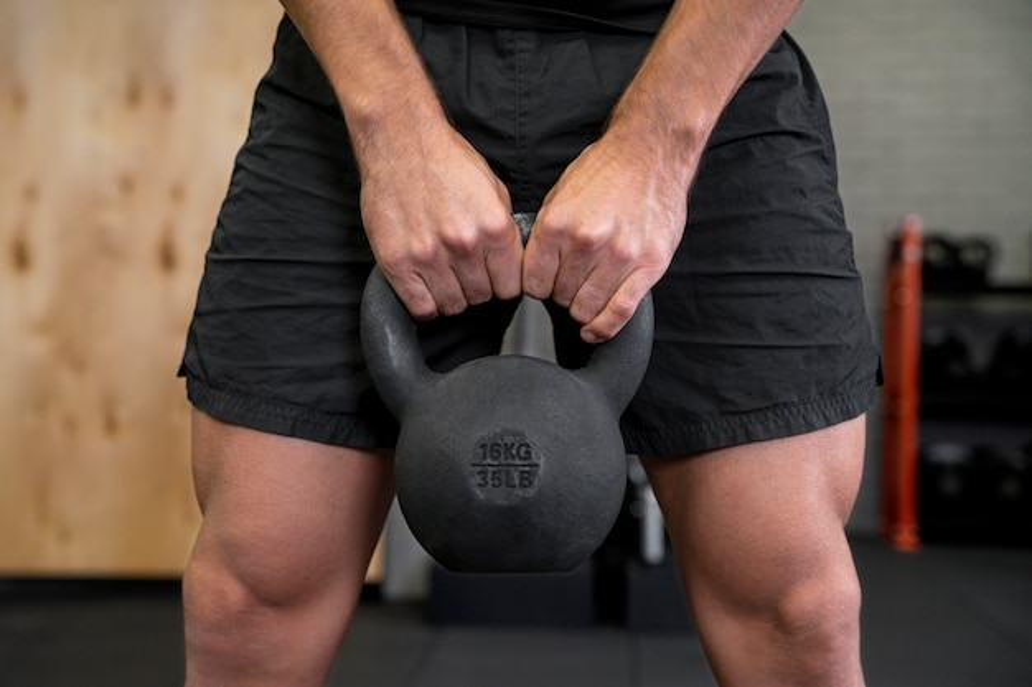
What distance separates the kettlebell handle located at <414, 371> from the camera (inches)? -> From the viewpoint of this photo, the kettlebell handle located at <414, 371> is 39.0 inches away.
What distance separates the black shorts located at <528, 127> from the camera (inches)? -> From the viewpoint of this photo, the black shorts located at <528, 127> is 42.7 inches away.
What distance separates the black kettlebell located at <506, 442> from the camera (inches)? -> From the viewpoint of this photo, the black kettlebell located at <506, 442> is 36.3 inches away.
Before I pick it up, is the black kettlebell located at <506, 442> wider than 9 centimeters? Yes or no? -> yes
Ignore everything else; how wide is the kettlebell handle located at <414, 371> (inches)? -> Width-wise, the kettlebell handle located at <414, 371> comes in at 7.4 inches.
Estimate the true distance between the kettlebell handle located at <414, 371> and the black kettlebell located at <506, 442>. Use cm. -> The actual distance between the kettlebell handle located at <414, 371> and the black kettlebell located at <506, 442> is close to 9.9 centimeters.
